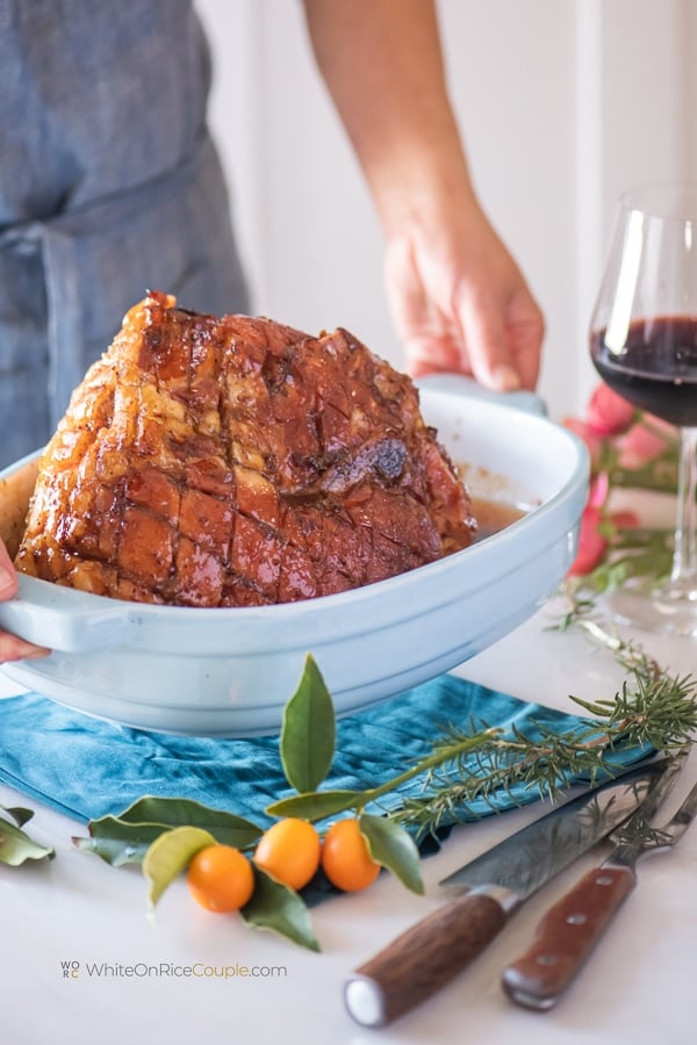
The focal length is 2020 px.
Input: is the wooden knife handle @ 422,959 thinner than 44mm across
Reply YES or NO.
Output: YES.
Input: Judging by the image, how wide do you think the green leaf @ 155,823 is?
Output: ~29mm.
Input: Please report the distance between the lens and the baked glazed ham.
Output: ~1088mm.
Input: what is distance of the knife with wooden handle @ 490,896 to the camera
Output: ~925mm.
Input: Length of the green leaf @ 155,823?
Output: ~91mm.
